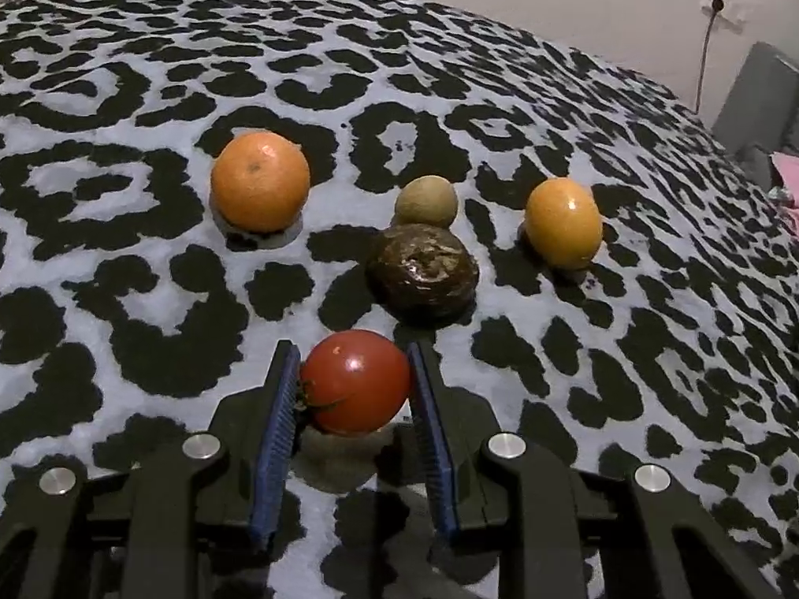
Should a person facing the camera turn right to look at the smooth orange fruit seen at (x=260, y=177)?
Yes.

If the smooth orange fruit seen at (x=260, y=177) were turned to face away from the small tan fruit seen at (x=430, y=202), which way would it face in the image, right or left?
Left.

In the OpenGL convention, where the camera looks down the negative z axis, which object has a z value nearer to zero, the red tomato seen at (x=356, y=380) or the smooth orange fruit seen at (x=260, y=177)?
The red tomato.

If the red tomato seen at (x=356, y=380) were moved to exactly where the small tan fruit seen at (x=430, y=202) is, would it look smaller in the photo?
Yes.

